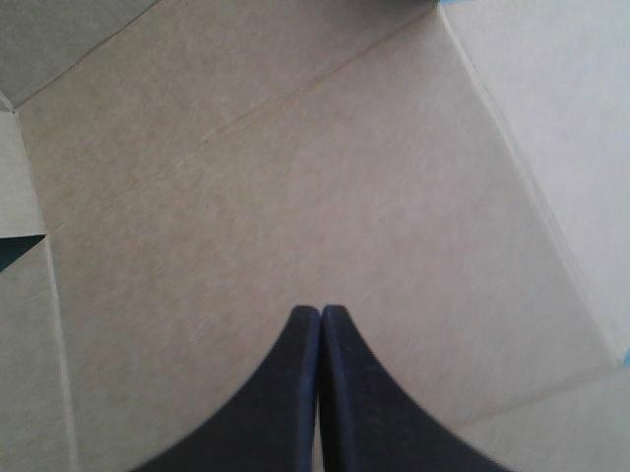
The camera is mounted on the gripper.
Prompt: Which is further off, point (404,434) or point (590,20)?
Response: point (590,20)

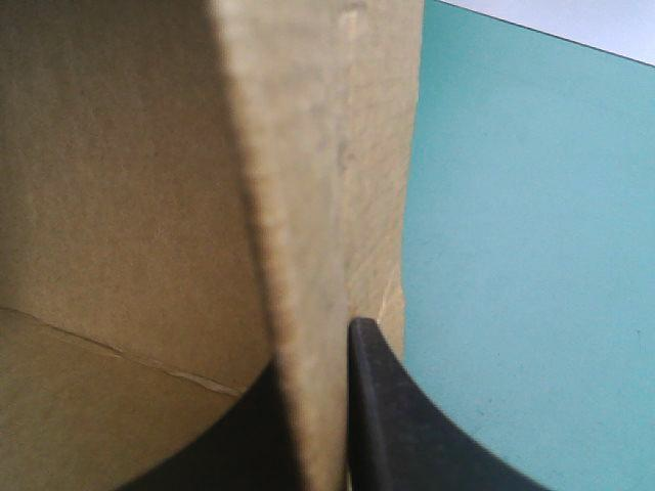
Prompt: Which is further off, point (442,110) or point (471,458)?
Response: point (442,110)

